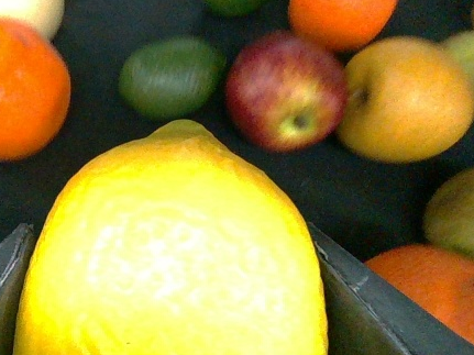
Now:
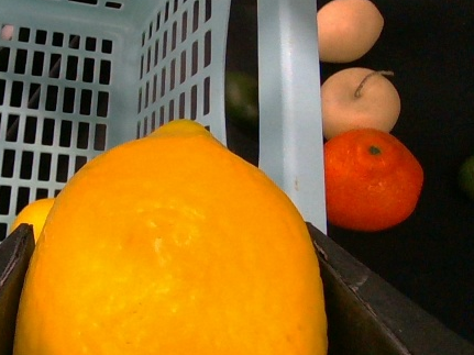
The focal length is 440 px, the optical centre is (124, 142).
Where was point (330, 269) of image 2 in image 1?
on the gripper
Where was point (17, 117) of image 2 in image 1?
out of view
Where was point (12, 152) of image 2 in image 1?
out of view
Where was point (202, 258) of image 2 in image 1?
moved
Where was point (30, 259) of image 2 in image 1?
on the gripper
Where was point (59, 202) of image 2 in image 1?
moved
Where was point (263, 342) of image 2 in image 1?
moved
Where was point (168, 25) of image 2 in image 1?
out of view
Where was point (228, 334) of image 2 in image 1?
moved
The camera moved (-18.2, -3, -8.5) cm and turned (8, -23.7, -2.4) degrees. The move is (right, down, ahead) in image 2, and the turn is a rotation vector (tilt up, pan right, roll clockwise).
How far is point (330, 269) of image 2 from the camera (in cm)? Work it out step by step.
In image 1: it moves with the camera, so can't triangulate
Depth by eye ≈ 7.7 cm
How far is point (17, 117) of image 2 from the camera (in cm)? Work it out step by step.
In image 1: out of view, so can't triangulate
Depth by eye ≈ 34.7 cm
